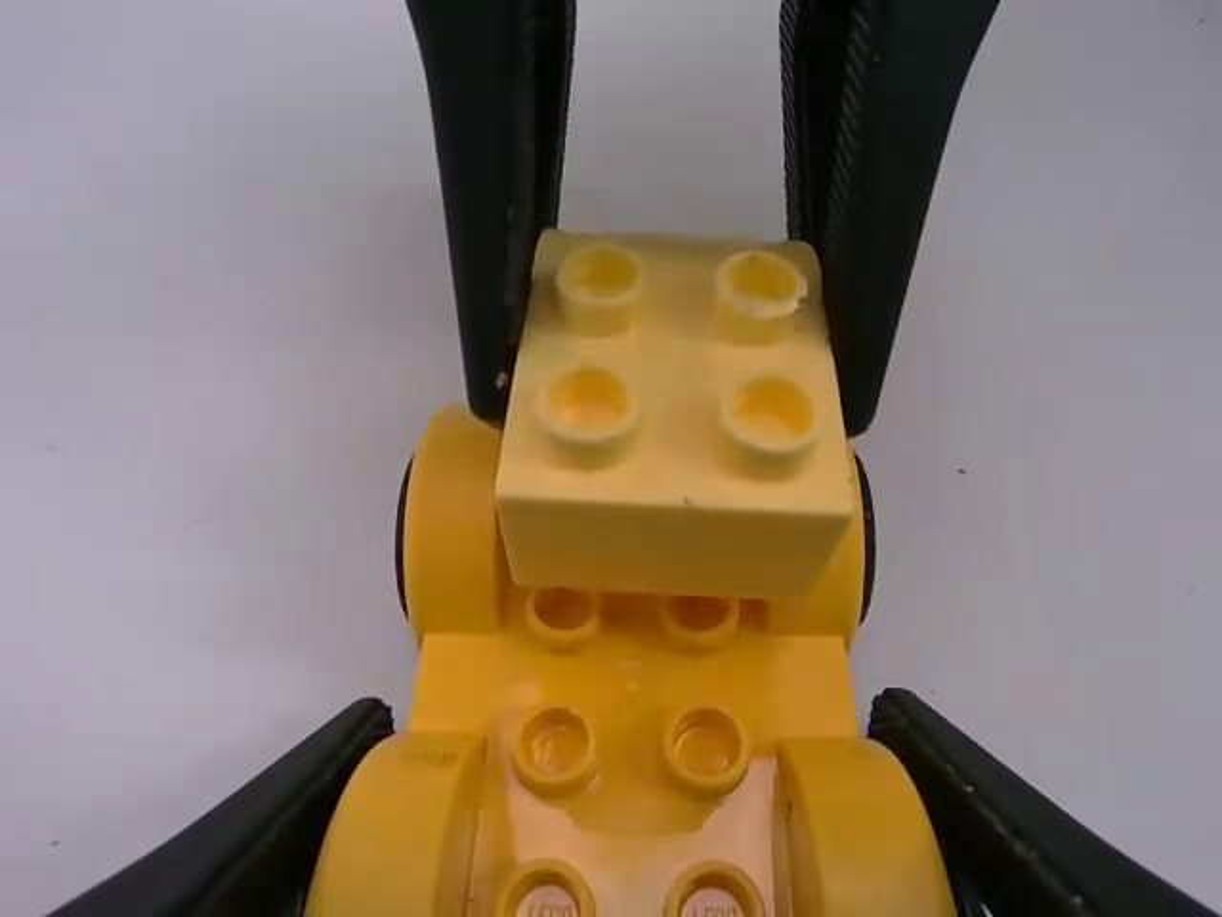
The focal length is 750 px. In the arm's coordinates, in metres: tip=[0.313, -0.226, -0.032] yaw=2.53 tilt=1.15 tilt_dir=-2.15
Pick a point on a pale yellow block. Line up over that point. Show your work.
Pale yellow block: at (678, 524)
Spot straight below the gripper: (631, 736)
Gap right in the image ≈ 0.007 m
Gap up in the image ≈ 0.006 m
Image right, in the arm's axes = (cos(yaw), sin(yaw)) = (cos(2.53), sin(2.53)) = (-0.819, 0.574)
Image up, in the arm's axes = (-sin(yaw), cos(yaw)) = (-0.574, -0.819)
Move = gap right * image right + gap up * image up = 0.007 * (-0.819, 0.574) + 0.006 * (-0.574, -0.819) = (-0.009, -0.001) m
Goal = tip + move = (0.313, -0.226) + (-0.009, -0.001) = (0.304, -0.227) m
Distance to move = sqrt((-0.009)^2 + (-0.001)^2) = 0.009 m
Lined up before the move (within 0.02 m)? 0.009 < 0.02, so yes
